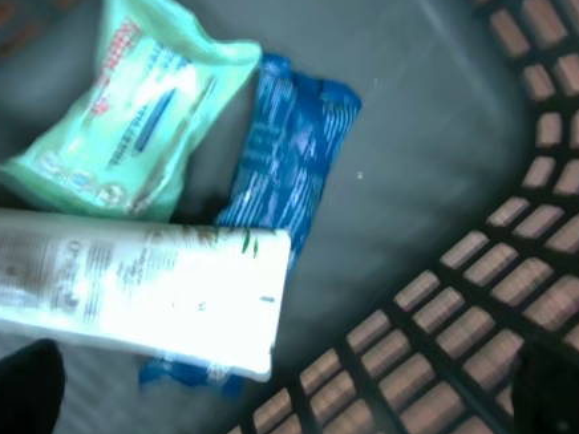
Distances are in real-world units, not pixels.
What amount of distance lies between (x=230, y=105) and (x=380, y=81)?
0.292 ft

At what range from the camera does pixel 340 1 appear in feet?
0.795

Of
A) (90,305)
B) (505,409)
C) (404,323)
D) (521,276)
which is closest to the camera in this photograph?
(505,409)

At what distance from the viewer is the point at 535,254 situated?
0.708 feet

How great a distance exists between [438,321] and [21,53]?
0.822 feet

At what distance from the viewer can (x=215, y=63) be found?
0.669 ft

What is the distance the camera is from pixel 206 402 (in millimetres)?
271

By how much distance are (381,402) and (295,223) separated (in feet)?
0.326

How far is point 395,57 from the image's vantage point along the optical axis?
252mm

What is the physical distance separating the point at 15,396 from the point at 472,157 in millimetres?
260

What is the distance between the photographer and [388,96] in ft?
0.840

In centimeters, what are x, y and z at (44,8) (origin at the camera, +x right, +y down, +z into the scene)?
(-11.3, -9.6, 19.4)

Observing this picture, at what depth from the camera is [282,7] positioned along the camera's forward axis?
9.38 inches

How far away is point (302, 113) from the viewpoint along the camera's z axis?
0.738ft

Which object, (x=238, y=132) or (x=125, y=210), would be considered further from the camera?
(x=238, y=132)

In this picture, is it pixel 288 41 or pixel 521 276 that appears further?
pixel 288 41

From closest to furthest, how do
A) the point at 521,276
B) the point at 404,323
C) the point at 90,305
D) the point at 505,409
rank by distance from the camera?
the point at 505,409
the point at 90,305
the point at 521,276
the point at 404,323

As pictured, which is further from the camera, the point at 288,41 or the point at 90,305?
the point at 288,41

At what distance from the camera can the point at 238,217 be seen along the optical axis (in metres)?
0.228

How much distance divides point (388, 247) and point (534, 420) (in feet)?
0.627

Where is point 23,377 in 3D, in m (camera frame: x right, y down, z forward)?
(-0.050, 0.030, 0.079)

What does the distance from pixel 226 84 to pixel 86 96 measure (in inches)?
2.57

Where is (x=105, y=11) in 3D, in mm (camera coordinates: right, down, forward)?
(-85, -95, 194)
